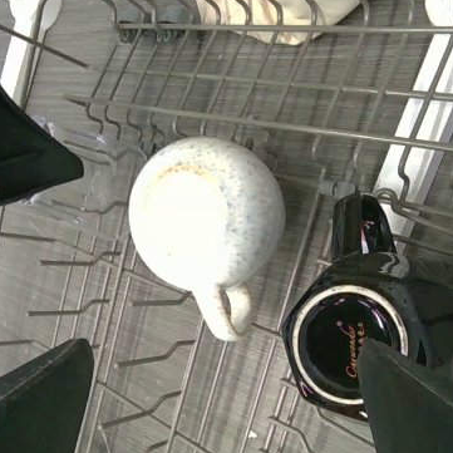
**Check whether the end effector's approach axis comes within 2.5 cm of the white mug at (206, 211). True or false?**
false

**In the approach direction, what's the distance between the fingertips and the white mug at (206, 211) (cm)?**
~12.7 cm

